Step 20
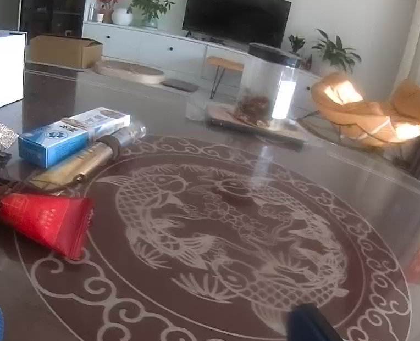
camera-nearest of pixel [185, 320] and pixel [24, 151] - pixel [185, 320]
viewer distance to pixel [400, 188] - 0.505 m
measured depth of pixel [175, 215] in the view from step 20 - 0.275 m
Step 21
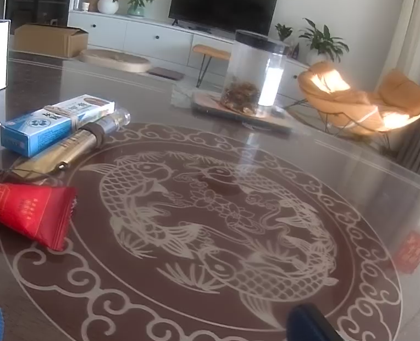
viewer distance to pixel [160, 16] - 2.797 m
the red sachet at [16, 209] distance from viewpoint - 0.183 m
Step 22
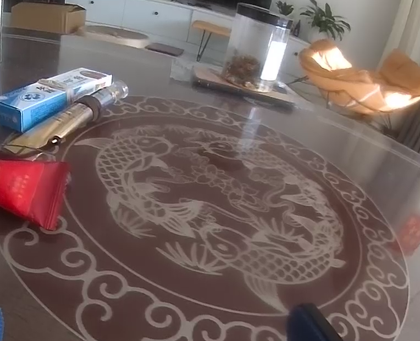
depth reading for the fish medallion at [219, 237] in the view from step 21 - 0.253 m
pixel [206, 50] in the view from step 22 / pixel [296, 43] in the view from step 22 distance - 0.761 m
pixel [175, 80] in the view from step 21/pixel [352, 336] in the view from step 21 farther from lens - pixel [175, 80] in the view from step 21
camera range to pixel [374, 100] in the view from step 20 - 2.751 m
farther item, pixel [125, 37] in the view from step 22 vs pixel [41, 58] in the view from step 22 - pixel [125, 37] in the view from step 22
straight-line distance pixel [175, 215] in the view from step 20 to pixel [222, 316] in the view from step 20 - 0.103 m
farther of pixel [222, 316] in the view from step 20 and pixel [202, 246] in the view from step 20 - pixel [202, 246] in the view from step 20
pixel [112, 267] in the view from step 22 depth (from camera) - 0.174 m
